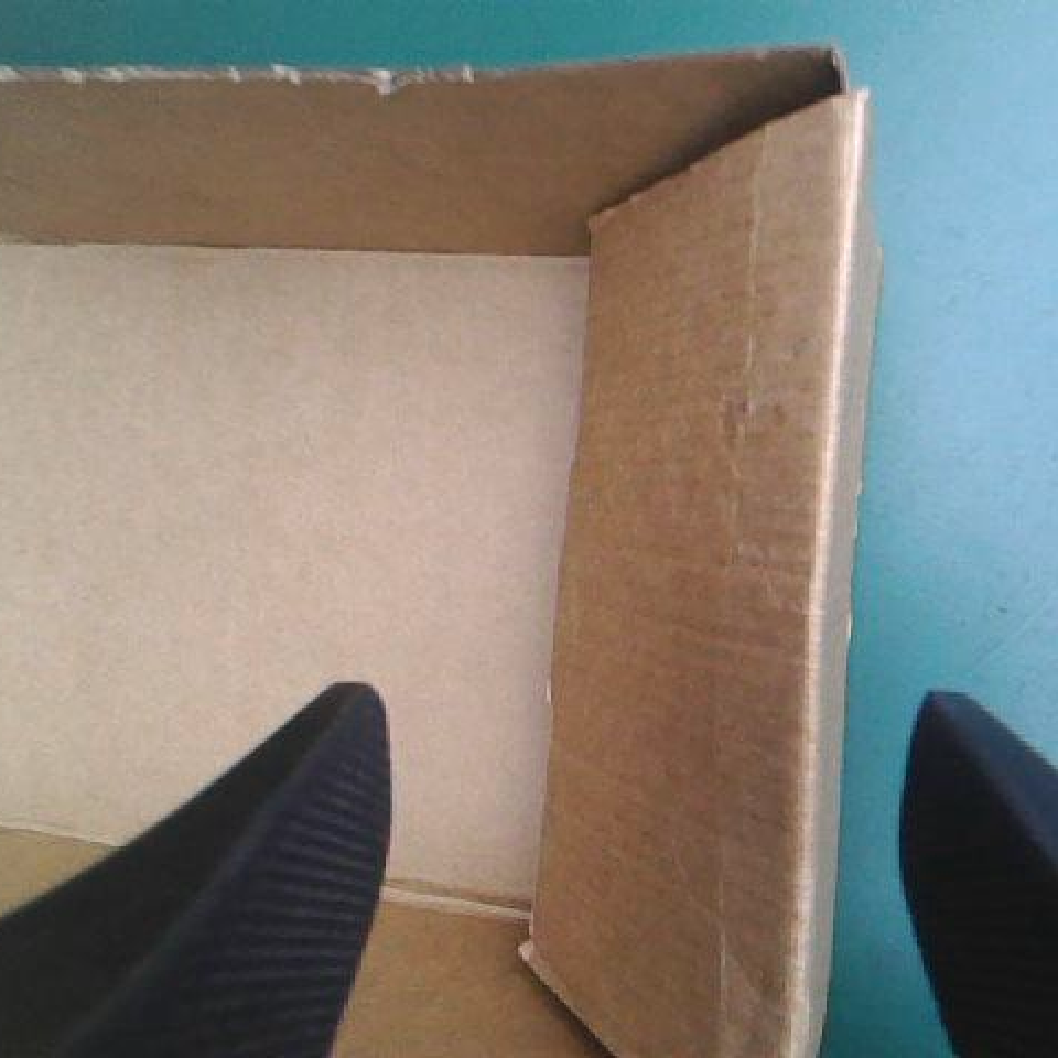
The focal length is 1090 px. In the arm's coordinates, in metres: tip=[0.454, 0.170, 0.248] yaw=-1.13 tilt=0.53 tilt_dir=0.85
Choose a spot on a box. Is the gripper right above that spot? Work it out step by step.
Box: pixel (439, 386)
Going straight down, the gripper lands at: (776, 678)
Gap right in the image ≈ -0.091 m
Gap up in the image ≈ 0.076 m
Image right, in the arm's axes = (cos(yaw), sin(yaw)) = (cos(-1.13), sin(-1.13)) = (0.427, -0.904)
Image up, in the arm's axes = (-sin(yaw), cos(yaw)) = (0.904, 0.427)
Move = gap right × image right + gap up × image up = -0.091 × (0.427, -0.904) + 0.076 × (0.904, 0.427) = (0.030, 0.115) m
New position = tip + move = (0.454, 0.170) + (0.030, 0.115) = (0.484, 0.285) m
Distance to move = √(0.030² + 0.115²) = 0.119 m
Lined up (within 0.02 m)? 0.119 ≥ 0.02, so no
